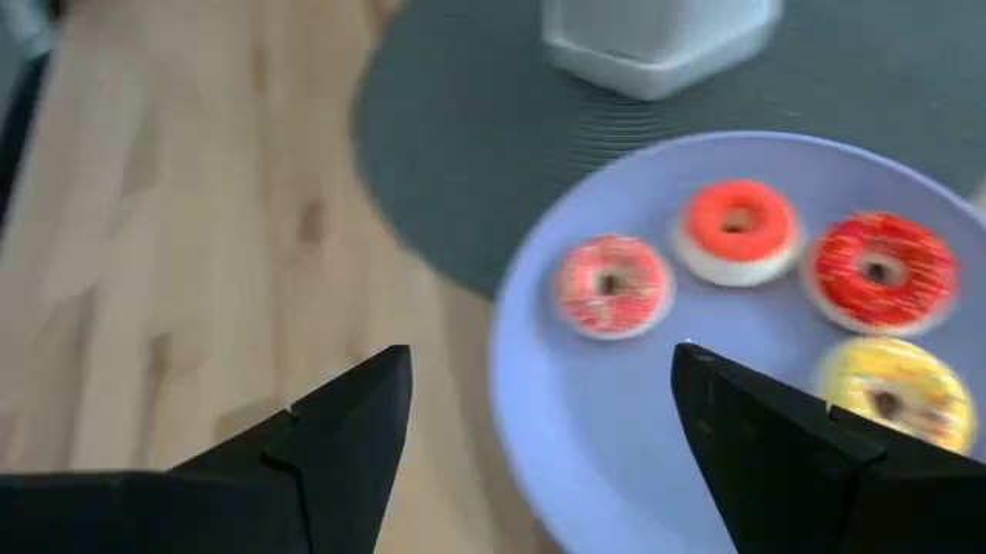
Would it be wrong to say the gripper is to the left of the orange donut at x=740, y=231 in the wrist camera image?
no

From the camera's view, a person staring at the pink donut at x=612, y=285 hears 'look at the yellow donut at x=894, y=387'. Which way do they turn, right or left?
right

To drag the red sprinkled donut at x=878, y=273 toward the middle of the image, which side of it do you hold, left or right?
left

